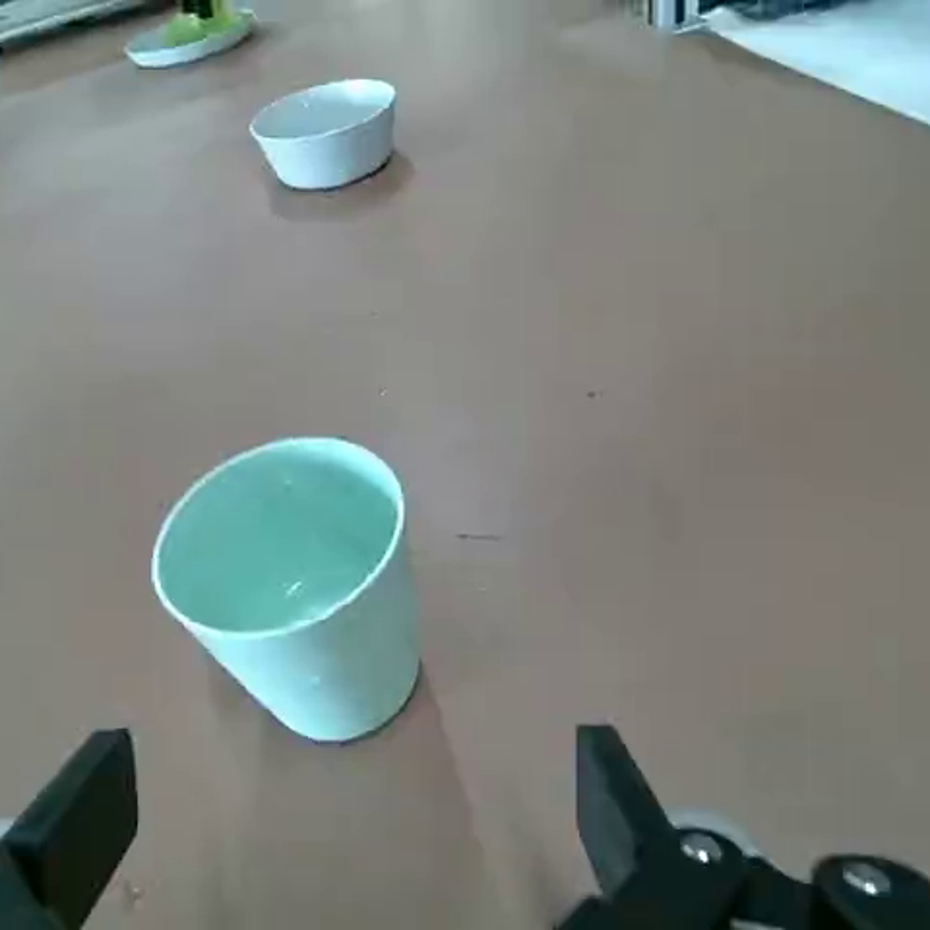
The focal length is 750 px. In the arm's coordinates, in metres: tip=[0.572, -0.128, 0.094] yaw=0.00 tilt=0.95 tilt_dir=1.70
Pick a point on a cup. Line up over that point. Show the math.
Cup: pixel (278, 560)
Spot straight below the gripper: (435, 885)
Gap right in the picture ~ -0.050 m
Gap up in the picture ~ 0.101 m
Picture right, in the arm's axes = (cos(yaw), sin(yaw)) = (cos(0.00), sin(0.00)) = (1.000, 0.000)
Picture up, in the arm's axes = (-sin(yaw), cos(yaw)) = (0.000, 1.000)
Move = gap right * picture right + gap up * picture up = -0.050 * (1.000, 0.000) + 0.101 * (0.000, 1.000) = (-0.050, 0.101) m
New position = tip + move = (0.572, -0.128) + (-0.050, 0.101) = (0.522, -0.027) m
Length of the move = sqrt((-0.050)**2 + 0.101**2) = 0.113 m
Lined up to begin with (within 0.02 m)? 0.113 >= 0.02, so no
